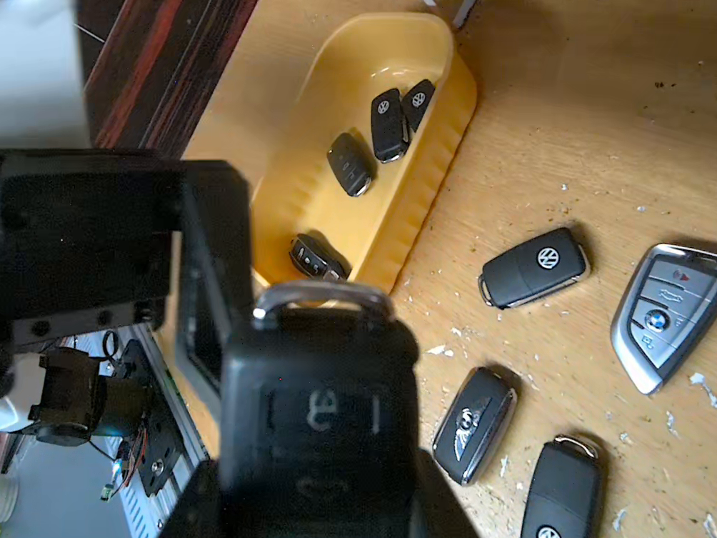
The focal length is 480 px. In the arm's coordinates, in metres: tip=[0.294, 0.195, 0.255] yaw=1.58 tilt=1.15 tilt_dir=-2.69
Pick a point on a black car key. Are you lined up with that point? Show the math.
Black car key: pixel (563, 492)
Spot straight below the gripper: (625, 492)
Gap right in the picture ≈ -0.026 m
Gap up in the picture ≈ 0.000 m
Picture right, in the arm's axes = (cos(yaw), sin(yaw)) = (cos(1.58), sin(1.58)) = (-0.009, 1.000)
Picture up, in the arm's axes = (-sin(yaw), cos(yaw)) = (-1.000, -0.009)
Move = gap right * picture right + gap up * picture up = -0.026 * (-0.009, 1.000) + 0.000 * (-1.000, -0.009) = (0.000, -0.026) m
Goal = tip + move = (0.294, 0.195) + (0.000, -0.026) = (0.294, 0.169) m
Distance to move = sqrt(0.000^2 + (-0.026)^2) = 0.026 m
Lined up (within 0.02 m)? 0.026 >= 0.02, so no
